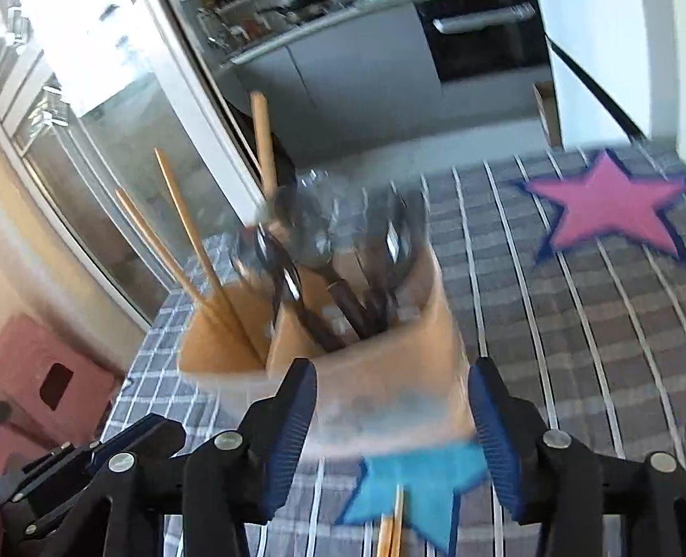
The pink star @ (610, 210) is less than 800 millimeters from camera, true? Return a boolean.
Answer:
true
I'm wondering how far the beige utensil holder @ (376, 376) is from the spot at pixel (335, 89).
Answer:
1930 millimeters
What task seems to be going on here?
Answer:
Probably handling chopsticks or the utensil holder
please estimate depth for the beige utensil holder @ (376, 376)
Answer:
177 millimeters
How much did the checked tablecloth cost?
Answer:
The photo can't show its price.
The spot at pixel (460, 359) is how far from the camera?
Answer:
209 millimeters
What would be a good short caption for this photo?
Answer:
Robot gripper facing a utensil holder
